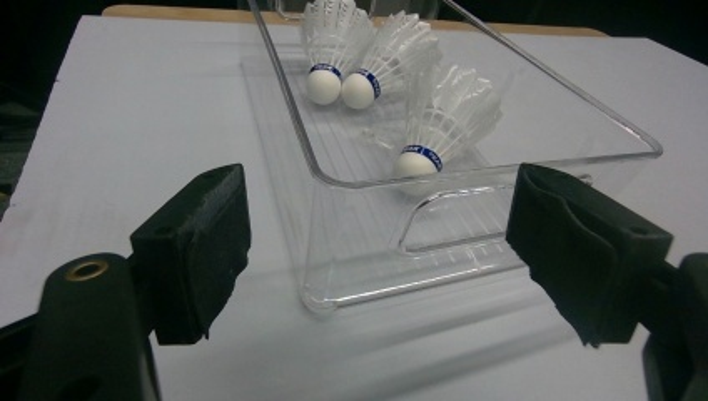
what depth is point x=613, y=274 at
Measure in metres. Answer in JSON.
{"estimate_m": 0.070}

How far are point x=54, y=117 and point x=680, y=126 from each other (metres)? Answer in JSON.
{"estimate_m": 0.545}

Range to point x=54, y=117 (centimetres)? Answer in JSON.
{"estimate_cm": 22.5}

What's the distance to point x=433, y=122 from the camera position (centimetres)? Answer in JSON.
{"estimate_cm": 21.1}

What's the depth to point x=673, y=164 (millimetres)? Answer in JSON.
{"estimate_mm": 308}

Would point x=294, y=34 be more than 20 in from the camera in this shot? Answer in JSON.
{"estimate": false}

